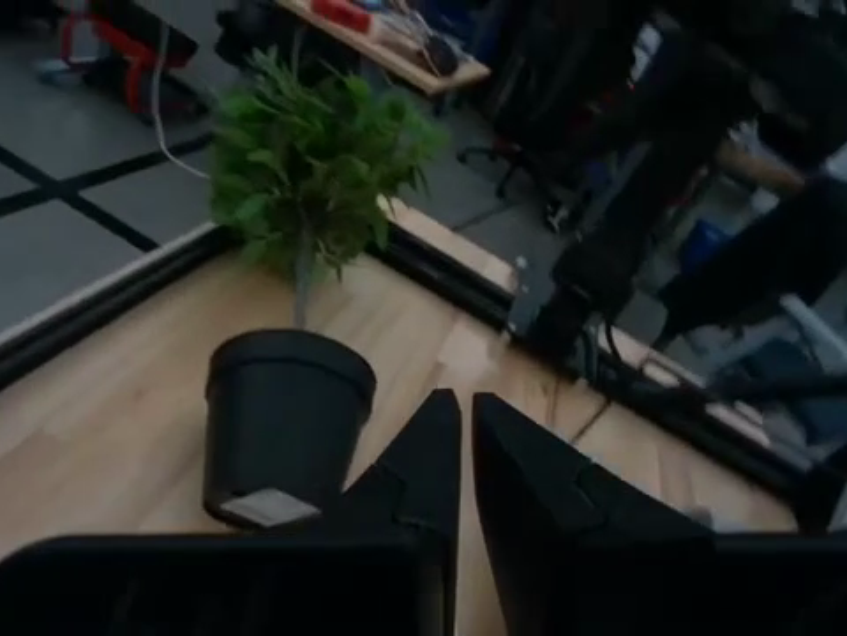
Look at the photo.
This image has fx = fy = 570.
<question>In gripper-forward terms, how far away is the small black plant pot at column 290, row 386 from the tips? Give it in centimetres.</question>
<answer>22.2 centimetres from the fingertips.</answer>
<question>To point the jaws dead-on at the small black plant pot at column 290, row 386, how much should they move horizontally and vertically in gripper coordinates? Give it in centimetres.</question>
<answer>The gripper should go 8.7 centimetres to the left and 10.2 centimetres down.</answer>
